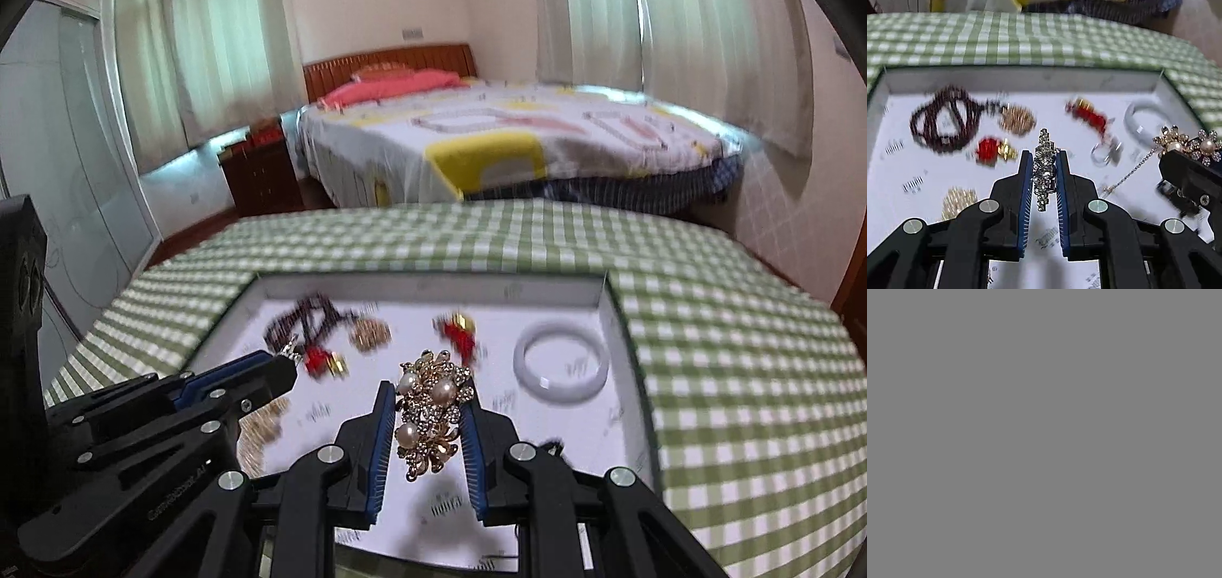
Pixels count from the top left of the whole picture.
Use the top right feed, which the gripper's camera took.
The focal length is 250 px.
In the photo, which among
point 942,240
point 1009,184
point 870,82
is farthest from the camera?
point 870,82

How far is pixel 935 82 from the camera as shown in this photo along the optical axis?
22.4 centimetres

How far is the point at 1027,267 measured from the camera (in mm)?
153

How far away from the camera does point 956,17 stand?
0.353 metres

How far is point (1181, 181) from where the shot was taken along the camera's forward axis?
0.113 m

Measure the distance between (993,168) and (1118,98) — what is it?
0.558 feet

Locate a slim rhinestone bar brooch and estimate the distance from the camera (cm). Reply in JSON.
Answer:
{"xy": [1045, 169], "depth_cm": 12.2}

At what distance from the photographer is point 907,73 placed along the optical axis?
210 millimetres

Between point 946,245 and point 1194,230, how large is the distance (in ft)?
0.666

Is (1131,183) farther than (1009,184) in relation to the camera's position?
Yes

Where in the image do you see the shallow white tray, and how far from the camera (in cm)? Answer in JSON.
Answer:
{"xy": [1158, 88], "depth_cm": 29.0}

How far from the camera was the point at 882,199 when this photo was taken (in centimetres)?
15.7

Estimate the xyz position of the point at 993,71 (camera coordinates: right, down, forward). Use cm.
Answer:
(-5.0, -7.0, 23.2)

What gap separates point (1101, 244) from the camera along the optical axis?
7.1cm

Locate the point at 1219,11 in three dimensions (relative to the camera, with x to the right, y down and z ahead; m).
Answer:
(1.135, -0.778, 1.108)

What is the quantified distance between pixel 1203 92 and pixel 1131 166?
0.763 ft

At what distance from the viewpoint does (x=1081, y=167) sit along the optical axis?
0.212 meters

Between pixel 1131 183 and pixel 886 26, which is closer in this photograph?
pixel 1131 183

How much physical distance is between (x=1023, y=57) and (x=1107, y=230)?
26.4 cm
